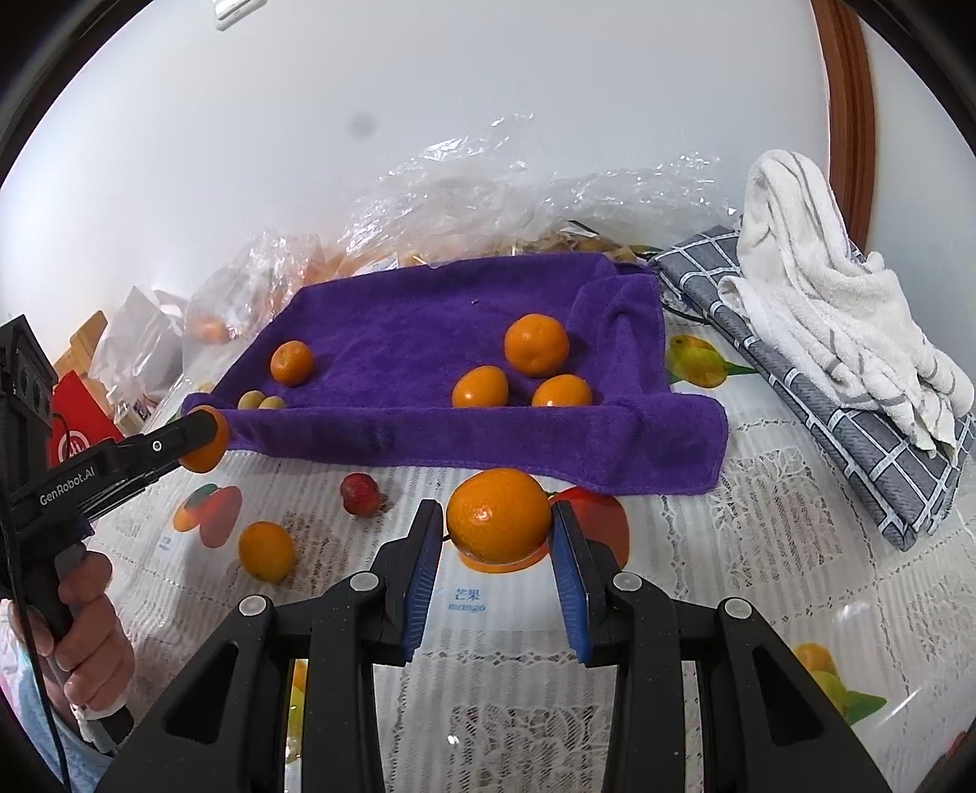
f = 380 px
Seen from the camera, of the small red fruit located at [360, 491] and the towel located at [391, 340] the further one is the towel.
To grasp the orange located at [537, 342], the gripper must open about 42 mm.
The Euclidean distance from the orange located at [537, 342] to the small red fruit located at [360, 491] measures 138 mm.
